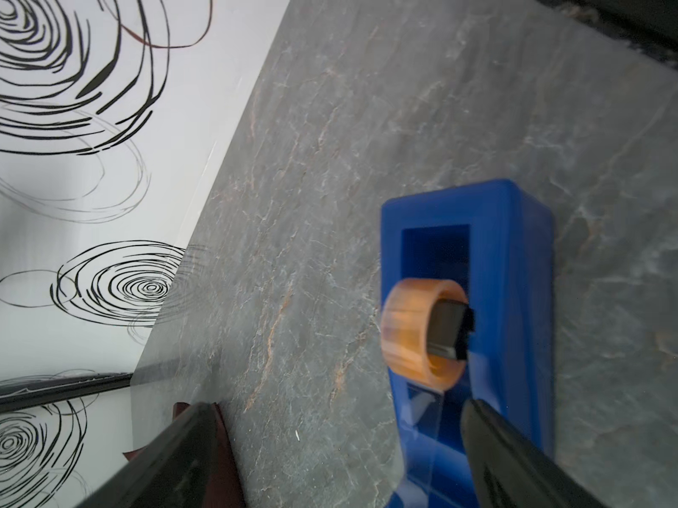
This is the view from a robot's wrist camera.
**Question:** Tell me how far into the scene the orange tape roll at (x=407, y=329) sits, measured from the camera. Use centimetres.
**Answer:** About 11.1 cm from the camera.

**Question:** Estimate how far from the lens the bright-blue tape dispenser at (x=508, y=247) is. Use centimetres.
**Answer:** Depth: 9.8 cm.

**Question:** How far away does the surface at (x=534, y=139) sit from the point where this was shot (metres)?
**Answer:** It's 0.152 m away.

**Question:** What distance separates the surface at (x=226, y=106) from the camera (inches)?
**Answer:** Roughly 17.4 in.

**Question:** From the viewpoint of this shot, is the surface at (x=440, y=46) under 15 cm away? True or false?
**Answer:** false

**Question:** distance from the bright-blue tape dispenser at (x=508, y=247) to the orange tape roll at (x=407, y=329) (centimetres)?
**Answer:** I get 4.5 cm.

